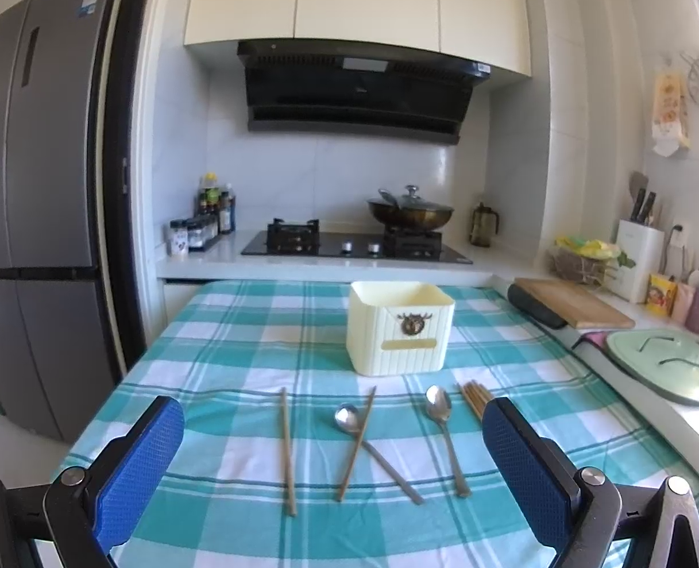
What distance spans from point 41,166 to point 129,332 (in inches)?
24.34

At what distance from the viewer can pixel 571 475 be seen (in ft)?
0.212

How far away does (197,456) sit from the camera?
356 mm

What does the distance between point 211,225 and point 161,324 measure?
410 mm

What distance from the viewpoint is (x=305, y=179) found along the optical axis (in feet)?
4.808

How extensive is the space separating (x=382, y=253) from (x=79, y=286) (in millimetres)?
997

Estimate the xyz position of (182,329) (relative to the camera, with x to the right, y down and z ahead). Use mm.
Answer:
(-344, 92, 674)

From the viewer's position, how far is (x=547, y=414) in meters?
0.467

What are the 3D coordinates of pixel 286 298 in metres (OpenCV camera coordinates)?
(-0.160, 0.036, 0.889)

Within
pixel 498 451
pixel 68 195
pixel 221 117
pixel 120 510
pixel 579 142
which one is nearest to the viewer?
pixel 120 510

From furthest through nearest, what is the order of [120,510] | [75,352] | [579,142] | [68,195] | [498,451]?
[579,142]
[75,352]
[68,195]
[498,451]
[120,510]

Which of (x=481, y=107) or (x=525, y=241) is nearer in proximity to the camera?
(x=525, y=241)

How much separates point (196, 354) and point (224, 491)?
317mm

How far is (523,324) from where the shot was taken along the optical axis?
79.7 cm

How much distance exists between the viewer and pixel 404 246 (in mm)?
1226

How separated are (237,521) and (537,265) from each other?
3.956 ft

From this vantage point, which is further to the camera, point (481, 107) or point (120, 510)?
point (481, 107)

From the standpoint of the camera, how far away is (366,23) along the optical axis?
95.5 cm

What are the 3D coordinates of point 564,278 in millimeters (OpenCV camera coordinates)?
(716, -24, 1023)

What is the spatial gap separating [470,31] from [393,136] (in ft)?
1.926

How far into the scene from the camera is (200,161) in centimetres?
129.5

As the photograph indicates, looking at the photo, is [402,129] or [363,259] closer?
[363,259]

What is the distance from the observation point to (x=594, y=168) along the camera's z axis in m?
1.006
